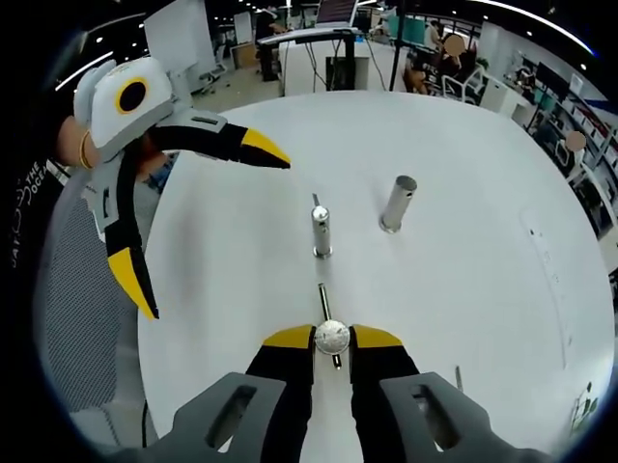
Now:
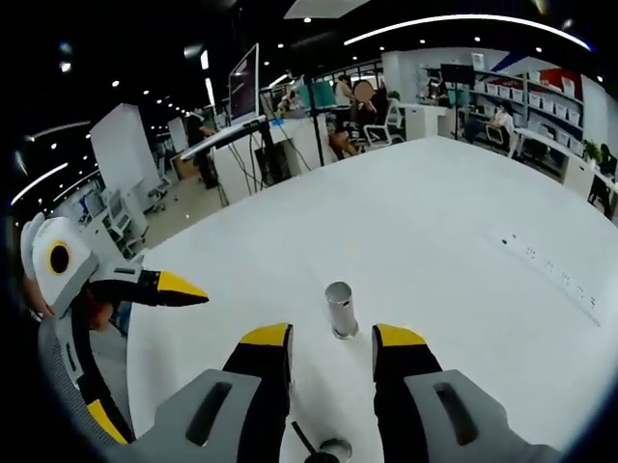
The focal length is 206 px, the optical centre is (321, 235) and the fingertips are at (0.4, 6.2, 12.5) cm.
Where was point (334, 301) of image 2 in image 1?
[402, 188]
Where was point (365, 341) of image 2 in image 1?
[403, 243]
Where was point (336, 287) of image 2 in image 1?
[405, 179]
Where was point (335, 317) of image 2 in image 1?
[390, 207]
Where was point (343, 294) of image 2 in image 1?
[410, 185]
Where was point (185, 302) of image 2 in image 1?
[263, 163]
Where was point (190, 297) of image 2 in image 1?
[273, 159]
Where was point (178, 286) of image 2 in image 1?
[264, 145]
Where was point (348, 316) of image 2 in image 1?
[402, 210]
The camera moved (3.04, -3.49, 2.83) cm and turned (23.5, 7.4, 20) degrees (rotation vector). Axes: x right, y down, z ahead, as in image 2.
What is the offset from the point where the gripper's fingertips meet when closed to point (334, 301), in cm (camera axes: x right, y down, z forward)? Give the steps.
Match in image 1: (402, 188)
Lens distortion: too large to triangulate
Depth by eye ~ 14.1 cm
Right of the camera ~ 0.9 cm
Down from the camera ~ 4.7 cm
From the fingertips = (right, down, depth) - fingertips = (0.9, 4.7, 14.1) - (0.4, 6.2, 12.5) = (0.5, -1.5, 1.6) cm
Between the fingers? no
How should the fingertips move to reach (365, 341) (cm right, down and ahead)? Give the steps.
Match in image 1: (403, 243)
Lens distortion: too large to triangulate
Depth by eye ~ 17.1 cm
Right of the camera ~ 4.1 cm
Down from the camera ~ 9.9 cm
From the fingertips = (right, down, depth) - fingertips = (4.1, 9.9, 17.1) - (0.4, 6.2, 12.5) = (3.7, 3.7, 4.6) cm
Between the fingers? no
